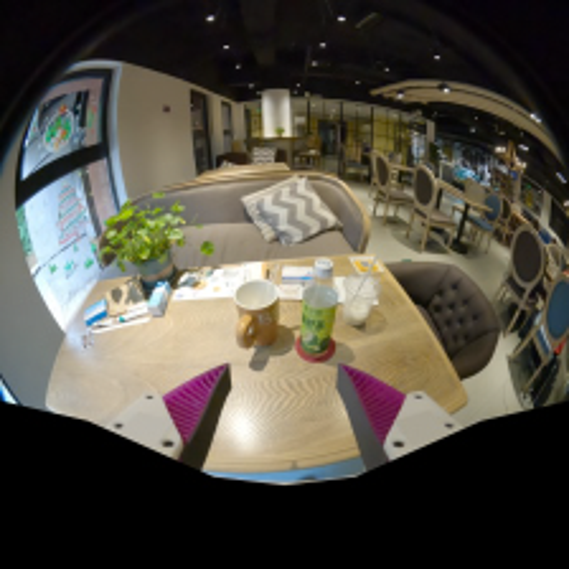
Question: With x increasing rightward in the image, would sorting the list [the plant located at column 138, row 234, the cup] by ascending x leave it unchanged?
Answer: yes

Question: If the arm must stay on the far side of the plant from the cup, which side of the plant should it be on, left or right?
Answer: left

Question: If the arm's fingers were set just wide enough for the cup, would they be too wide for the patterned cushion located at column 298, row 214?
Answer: no

